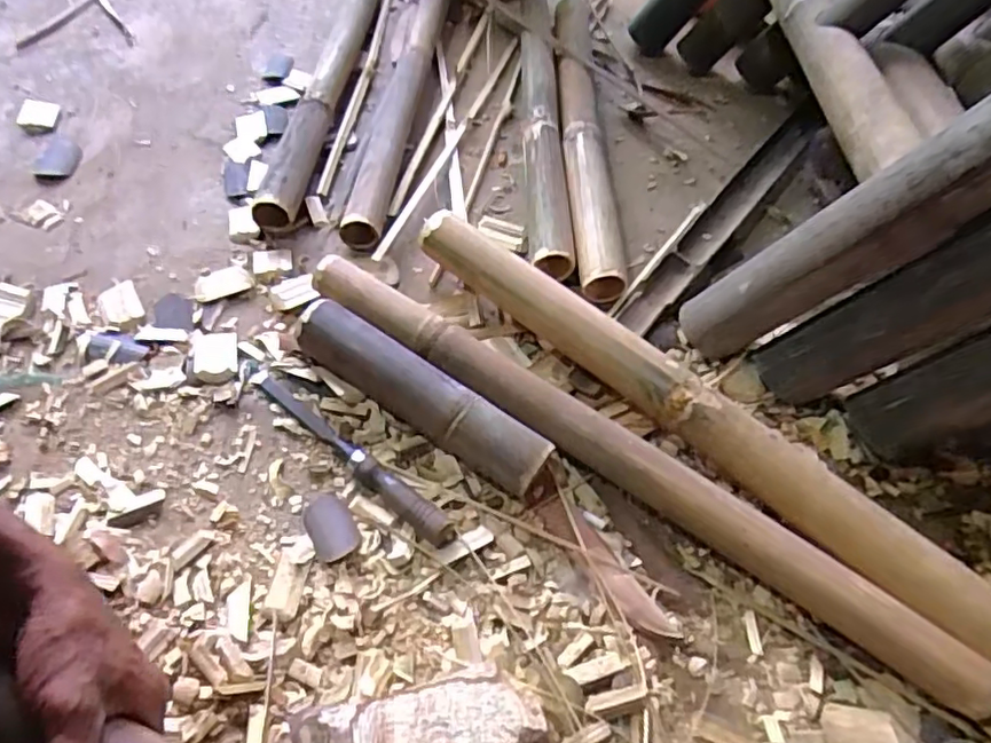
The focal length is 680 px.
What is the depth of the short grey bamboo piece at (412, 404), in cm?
64.8
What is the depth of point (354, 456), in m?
0.615
